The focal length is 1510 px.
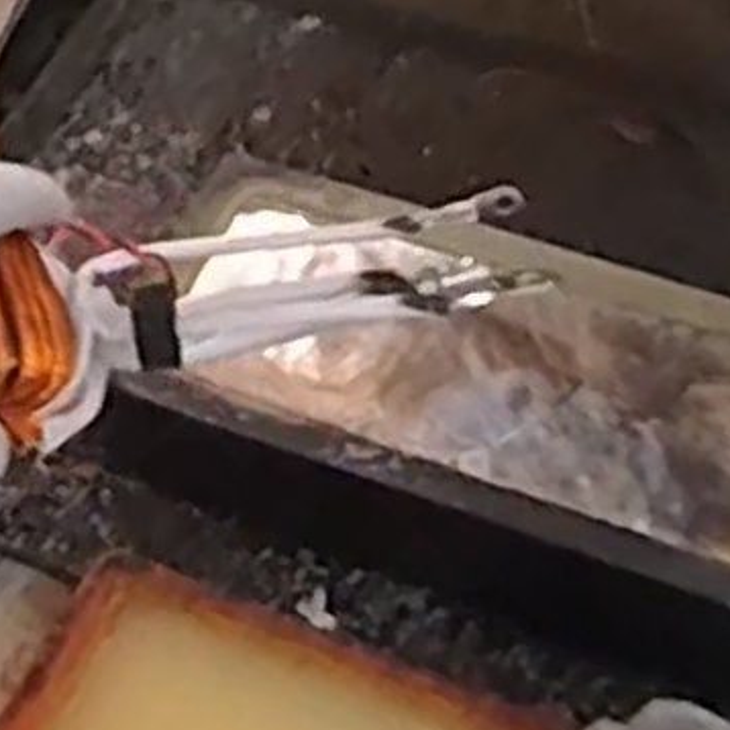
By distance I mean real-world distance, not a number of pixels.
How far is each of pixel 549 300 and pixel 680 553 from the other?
129 millimetres

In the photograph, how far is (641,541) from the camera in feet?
1.88

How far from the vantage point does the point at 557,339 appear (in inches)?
24.79

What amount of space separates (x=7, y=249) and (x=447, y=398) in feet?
0.72

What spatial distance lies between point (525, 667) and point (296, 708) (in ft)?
0.38

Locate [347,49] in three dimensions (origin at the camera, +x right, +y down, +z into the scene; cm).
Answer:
(-1.0, -17.9, 85.9)

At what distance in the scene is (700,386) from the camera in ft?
2.04

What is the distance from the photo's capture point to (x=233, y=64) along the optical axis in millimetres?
862

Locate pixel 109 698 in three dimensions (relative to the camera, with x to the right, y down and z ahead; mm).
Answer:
(-97, 127, 568)

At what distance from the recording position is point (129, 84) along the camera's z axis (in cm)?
85.3

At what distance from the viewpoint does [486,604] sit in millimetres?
641

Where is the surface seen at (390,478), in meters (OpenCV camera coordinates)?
(0.010, 0.044, 0.588)

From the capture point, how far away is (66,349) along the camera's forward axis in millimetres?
463

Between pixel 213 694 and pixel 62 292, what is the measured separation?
0.18 meters

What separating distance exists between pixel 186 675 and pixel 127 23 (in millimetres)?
448

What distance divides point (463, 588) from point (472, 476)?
7.4 cm

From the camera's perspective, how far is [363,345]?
62.8 cm

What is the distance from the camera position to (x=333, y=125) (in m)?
0.83
